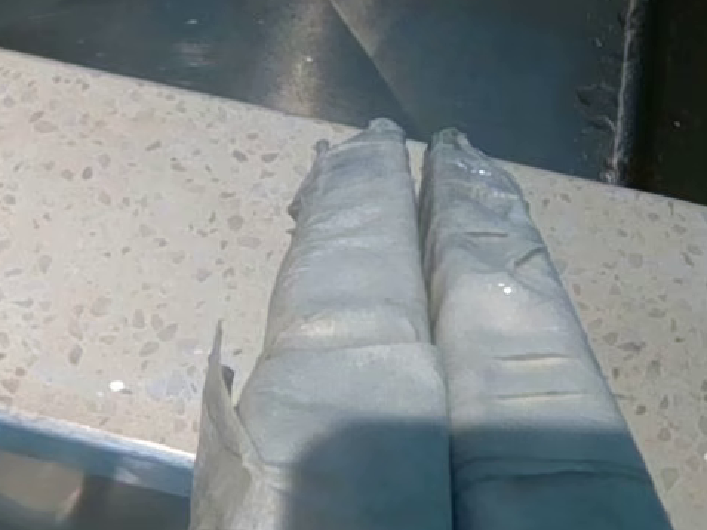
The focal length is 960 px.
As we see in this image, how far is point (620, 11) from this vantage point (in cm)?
56.6

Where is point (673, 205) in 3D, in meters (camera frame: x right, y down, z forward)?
(0.086, -0.016, 0.260)

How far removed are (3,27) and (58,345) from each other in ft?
1.216

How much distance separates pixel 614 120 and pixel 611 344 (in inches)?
12.76

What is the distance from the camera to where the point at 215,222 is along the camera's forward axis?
9.49 inches

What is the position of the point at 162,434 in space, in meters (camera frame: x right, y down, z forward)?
(-0.044, 0.038, 0.217)

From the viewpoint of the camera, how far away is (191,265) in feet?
0.773

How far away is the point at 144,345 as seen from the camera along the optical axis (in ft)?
0.742

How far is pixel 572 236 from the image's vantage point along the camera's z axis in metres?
0.252

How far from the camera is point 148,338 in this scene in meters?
0.227

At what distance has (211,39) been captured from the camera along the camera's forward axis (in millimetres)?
543

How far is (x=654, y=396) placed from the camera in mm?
235

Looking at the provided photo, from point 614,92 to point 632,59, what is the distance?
1.04 inches

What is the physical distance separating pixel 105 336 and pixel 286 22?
1.189 ft

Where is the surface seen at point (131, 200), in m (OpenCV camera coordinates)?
(-0.057, -0.017, 0.241)

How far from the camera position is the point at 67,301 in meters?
0.228
